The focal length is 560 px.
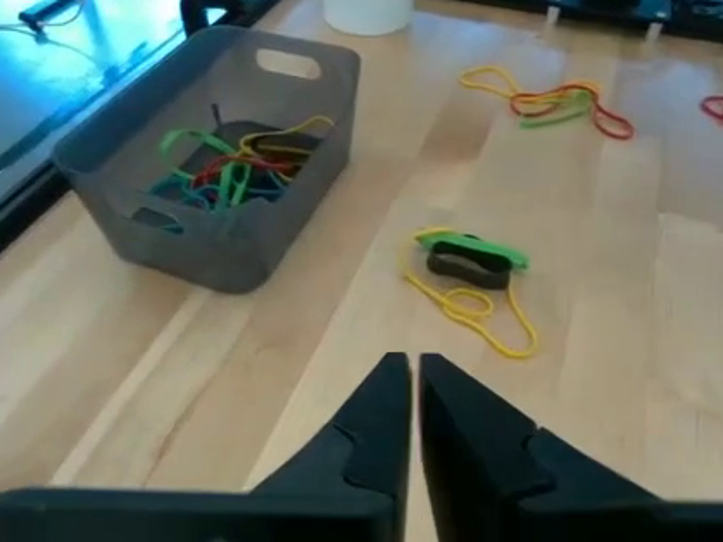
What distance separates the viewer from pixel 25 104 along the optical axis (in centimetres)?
210.9

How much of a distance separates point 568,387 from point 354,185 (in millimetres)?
217

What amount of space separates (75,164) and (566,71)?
1.517 ft

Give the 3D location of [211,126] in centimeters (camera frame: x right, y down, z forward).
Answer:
(-12.9, -12.3, 47.7)

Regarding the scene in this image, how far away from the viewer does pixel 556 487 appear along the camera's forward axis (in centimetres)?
5.8

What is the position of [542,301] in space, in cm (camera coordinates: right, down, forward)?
(11.8, 2.0, 36.7)

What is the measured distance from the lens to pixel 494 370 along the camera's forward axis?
0.331 meters

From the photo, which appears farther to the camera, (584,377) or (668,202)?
(668,202)

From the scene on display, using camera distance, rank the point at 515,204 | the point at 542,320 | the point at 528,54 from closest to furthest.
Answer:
the point at 542,320, the point at 515,204, the point at 528,54

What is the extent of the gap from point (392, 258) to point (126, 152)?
20.2 cm

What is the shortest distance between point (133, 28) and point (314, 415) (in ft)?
8.997

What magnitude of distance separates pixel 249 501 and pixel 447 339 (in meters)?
0.317

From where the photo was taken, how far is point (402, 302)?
36.3 cm

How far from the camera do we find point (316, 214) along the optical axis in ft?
1.372

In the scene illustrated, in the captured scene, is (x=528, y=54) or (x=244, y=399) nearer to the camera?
(x=244, y=399)

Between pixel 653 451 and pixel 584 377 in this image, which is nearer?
pixel 653 451

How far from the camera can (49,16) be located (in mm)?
2611

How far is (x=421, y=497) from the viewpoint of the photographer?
0.279 m

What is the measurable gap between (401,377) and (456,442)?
18 millimetres

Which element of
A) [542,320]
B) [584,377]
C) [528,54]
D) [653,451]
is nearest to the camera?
[653,451]

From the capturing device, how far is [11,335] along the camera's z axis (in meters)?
0.339

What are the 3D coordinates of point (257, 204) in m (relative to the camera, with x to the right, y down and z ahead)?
(-0.058, -0.037, 0.312)

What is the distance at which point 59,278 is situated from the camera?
0.370 meters
